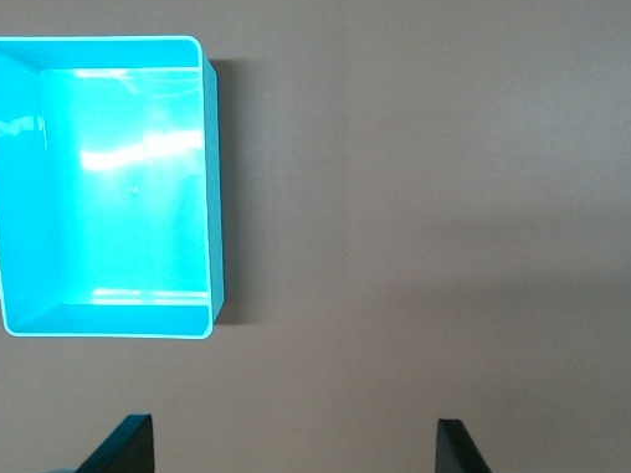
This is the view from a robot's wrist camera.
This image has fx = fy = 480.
the bin at column 213, row 185 ↔ the surface at column 321, row 42 distance: 21.3 cm.
the surface at column 521, row 375 ↔ the surface at column 251, row 409 distance: 36.9 cm.
the bin at column 213, row 185 camera distance: 56.9 cm.
